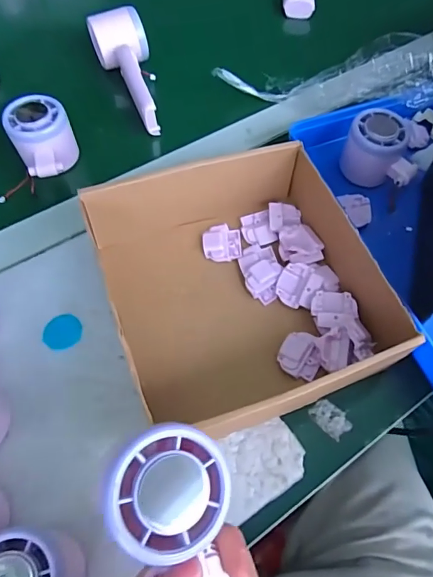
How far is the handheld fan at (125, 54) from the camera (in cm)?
47.4
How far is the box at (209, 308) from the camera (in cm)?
35.5
